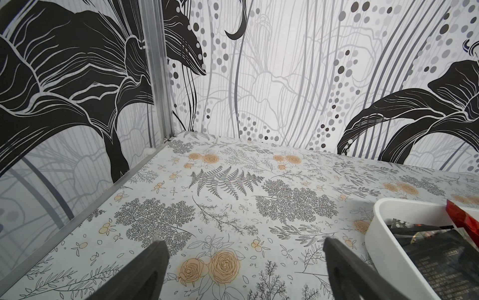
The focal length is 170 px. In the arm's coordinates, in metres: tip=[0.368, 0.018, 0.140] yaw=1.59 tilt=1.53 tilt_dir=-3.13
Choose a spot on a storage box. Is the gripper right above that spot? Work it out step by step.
Storage box: at (383, 246)
Where the gripper would land: below the image
Offset right in the image ≈ 0.189 m
Offset up in the image ≈ 0.069 m
Image right, in the arm's axes = (cos(yaw), sin(yaw)) = (cos(1.59), sin(1.59)) = (-0.019, 1.000)
Image up, in the arm's axes = (-sin(yaw), cos(yaw)) = (-1.000, -0.019)
Move = offset right × image right + offset up × image up = 0.189 × (-0.019, 1.000) + 0.069 × (-1.000, -0.019) = (-0.073, 0.188) m
New position = tip + move = (0.368, 0.018) + (-0.073, 0.188) = (0.295, 0.206) m
Distance to move = √((-0.073)² + 0.188²) = 0.202 m
Lined up (within 0.02 m)? 0.202 ≥ 0.02, so no
